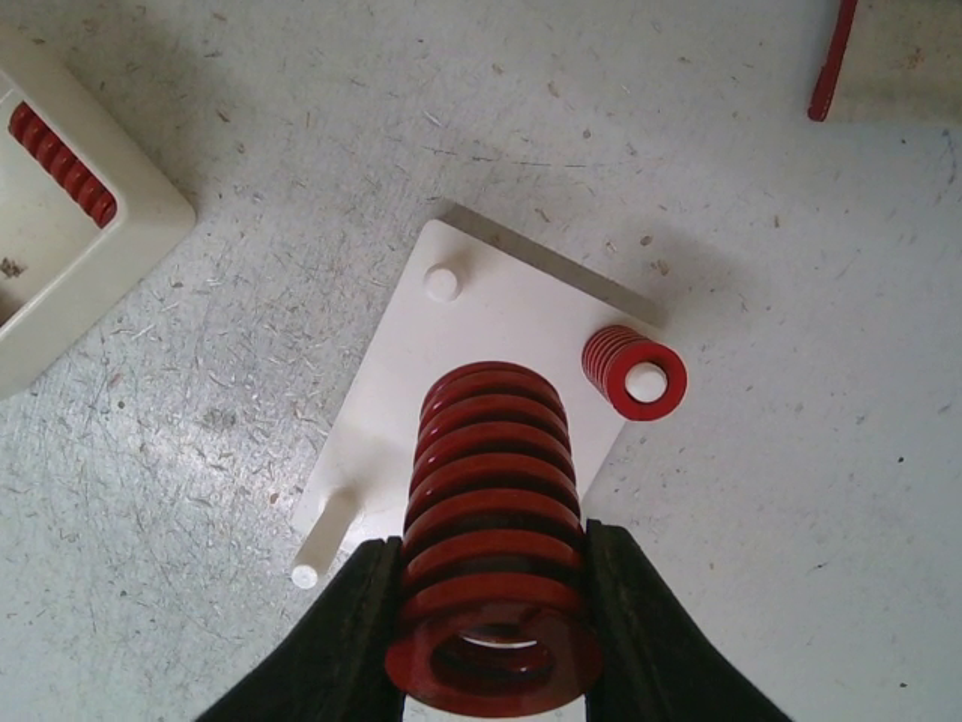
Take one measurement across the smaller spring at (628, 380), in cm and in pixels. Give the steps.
Real size ≈ 2.8 cm
Endpoints: (615, 408), (650, 338)
Size in the image = √((650 − 615)² + (408 − 338)²) = 78 px
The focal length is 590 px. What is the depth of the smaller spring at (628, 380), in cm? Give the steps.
Distance from the camera = focal length × real size ÷ size in the image = 590 × 2.8 ÷ 78 = 21.2 cm
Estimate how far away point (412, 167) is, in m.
0.26
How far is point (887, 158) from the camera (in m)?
0.26
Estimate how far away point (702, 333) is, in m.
0.28
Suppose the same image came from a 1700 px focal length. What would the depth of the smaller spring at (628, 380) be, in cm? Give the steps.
Distance from the camera = focal length × real size ÷ size in the image = 1700 × 2.8 ÷ 78 = 61.0 cm
